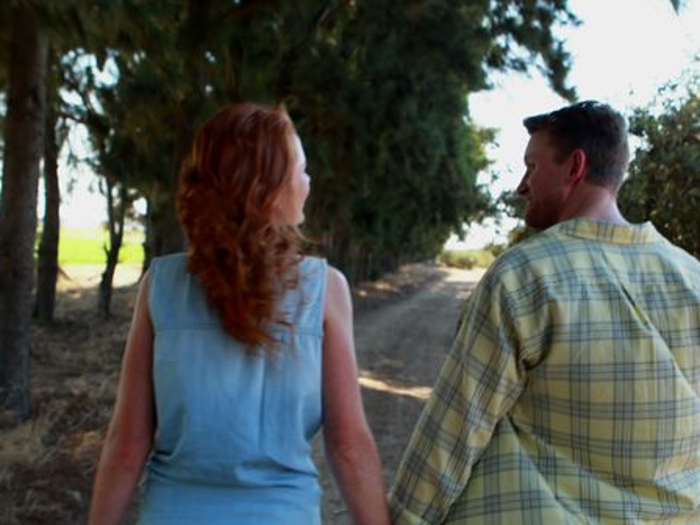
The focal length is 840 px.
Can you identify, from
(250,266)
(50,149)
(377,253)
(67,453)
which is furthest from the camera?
(377,253)

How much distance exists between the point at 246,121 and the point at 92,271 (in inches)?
1391

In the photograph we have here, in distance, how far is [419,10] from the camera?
25.7ft

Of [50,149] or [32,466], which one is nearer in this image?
[32,466]

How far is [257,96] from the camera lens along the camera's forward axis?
9086 millimetres

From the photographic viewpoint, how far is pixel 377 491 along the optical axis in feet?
5.79

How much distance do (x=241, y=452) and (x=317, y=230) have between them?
16673mm

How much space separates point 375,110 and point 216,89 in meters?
1.90

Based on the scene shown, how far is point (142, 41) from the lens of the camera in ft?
20.2

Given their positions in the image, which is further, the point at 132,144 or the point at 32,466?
the point at 132,144

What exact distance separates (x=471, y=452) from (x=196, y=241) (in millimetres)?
698

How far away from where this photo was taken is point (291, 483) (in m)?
1.62

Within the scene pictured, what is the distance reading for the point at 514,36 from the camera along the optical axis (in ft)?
29.2

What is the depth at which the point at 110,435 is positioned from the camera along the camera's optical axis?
1727mm

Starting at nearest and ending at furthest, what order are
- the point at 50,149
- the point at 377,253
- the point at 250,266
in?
the point at 250,266 → the point at 50,149 → the point at 377,253

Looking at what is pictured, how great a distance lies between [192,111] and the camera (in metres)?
8.86

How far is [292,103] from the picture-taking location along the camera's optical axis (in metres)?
11.1

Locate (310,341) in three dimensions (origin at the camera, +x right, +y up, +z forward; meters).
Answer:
(-0.08, -0.15, 1.63)

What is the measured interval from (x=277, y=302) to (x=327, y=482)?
4.95 m

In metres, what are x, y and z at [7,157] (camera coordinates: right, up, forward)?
(-2.78, 0.85, 6.86)

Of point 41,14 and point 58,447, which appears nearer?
point 41,14

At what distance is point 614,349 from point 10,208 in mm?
6098

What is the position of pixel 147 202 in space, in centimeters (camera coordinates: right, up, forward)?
(-371, 110, 1551)
